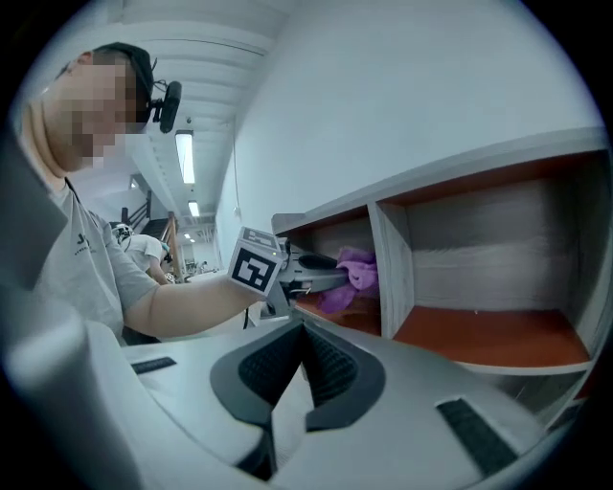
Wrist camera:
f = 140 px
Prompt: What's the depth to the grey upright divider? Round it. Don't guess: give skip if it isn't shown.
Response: 19 cm

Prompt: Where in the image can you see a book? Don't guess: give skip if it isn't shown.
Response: skip

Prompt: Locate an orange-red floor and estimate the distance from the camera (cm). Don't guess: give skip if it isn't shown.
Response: (335,317), 28 cm

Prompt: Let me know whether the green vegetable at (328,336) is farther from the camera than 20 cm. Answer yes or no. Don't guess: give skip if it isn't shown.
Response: skip

